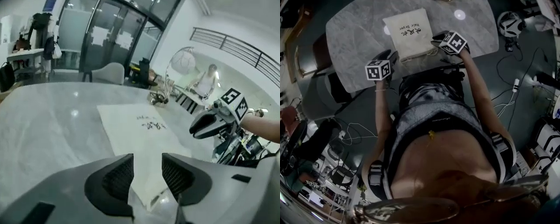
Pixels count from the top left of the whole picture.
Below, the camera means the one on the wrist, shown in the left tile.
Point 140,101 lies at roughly 49.2 cm from the camera.
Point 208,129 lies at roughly 18.8 cm from the camera.
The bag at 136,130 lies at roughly 26.7 cm from the camera.
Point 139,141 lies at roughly 23.9 cm from the camera.
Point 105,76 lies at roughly 107.2 cm from the camera.
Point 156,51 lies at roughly 290.5 cm from the camera.
